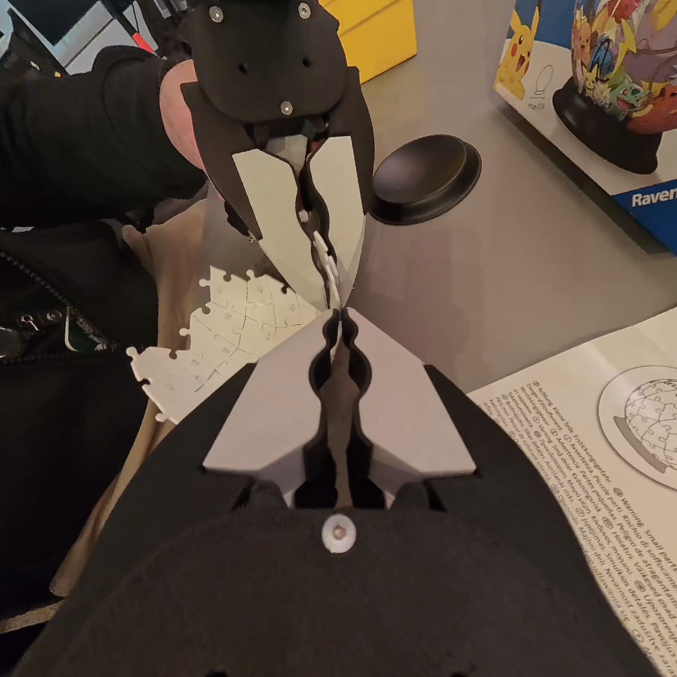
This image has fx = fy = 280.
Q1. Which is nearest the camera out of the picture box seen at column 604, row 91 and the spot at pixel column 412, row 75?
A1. picture box seen at column 604, row 91

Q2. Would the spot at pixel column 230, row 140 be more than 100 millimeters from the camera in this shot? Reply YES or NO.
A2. YES.

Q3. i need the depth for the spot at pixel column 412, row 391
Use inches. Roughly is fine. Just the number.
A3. 3

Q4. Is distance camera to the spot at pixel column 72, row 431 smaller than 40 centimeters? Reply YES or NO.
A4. YES.

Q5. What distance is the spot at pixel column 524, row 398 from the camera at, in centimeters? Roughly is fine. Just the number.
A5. 14

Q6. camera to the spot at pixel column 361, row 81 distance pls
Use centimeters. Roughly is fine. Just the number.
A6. 34

